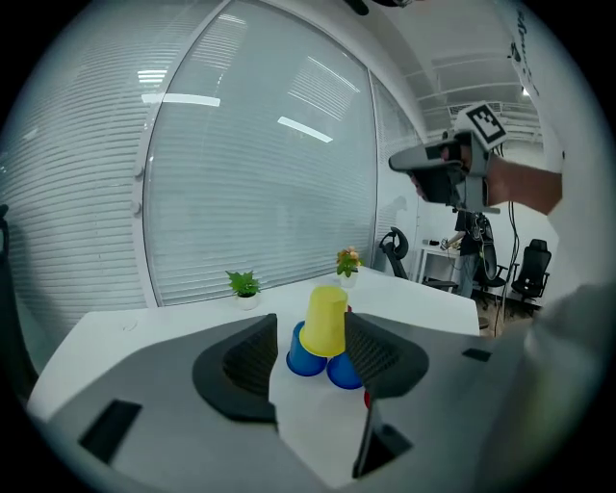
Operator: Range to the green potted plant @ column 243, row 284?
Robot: 352 mm
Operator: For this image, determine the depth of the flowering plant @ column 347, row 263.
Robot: 509 mm
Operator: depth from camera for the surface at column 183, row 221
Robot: 328 mm
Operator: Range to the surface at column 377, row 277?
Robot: 644 mm
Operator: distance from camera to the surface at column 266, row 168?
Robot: 446 mm
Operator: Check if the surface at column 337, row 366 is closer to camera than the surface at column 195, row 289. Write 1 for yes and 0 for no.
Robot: 1
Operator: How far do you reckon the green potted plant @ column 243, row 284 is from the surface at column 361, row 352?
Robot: 346 mm
